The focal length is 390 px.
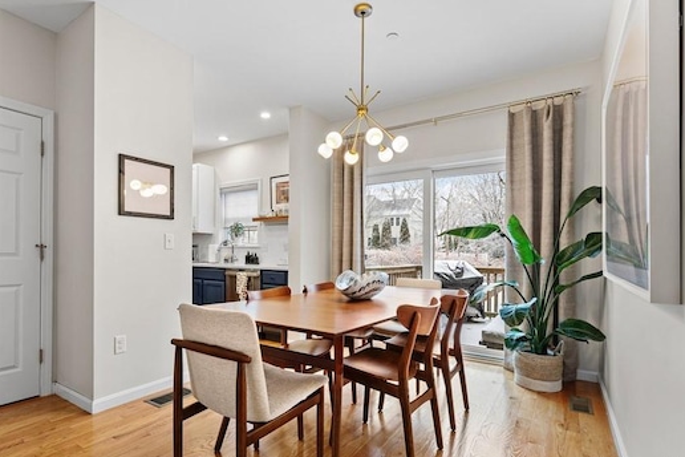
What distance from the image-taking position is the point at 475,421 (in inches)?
94.0

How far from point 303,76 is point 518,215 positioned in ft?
7.36

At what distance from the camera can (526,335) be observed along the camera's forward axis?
9.98 feet

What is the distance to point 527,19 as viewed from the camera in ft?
9.06

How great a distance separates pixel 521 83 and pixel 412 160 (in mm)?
1157

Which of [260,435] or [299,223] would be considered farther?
[299,223]

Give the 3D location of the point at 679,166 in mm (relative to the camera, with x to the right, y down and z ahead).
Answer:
(943, -172, 1185)

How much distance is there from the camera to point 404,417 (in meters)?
1.80

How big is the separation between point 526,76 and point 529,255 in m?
1.66

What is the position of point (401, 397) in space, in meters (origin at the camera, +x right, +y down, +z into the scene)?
(0.27, 0.79, 1.80)

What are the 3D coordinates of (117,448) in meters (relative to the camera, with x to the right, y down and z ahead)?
(-1.20, 1.17, 1.92)

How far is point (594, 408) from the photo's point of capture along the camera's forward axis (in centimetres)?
265

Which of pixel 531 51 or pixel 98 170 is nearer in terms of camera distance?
pixel 98 170

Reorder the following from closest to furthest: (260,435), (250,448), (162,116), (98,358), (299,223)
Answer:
(260,435)
(250,448)
(98,358)
(162,116)
(299,223)

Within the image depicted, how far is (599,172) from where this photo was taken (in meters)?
3.23

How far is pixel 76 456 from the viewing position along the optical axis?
1832mm

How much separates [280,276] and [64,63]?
2806 mm

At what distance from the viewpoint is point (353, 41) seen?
2949 millimetres

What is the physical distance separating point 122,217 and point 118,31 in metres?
1.26

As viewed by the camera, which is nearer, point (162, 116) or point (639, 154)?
point (639, 154)

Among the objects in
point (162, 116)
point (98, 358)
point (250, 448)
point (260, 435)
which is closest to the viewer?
point (260, 435)

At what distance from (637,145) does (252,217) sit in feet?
15.5

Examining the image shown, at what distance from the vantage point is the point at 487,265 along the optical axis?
3.93 m
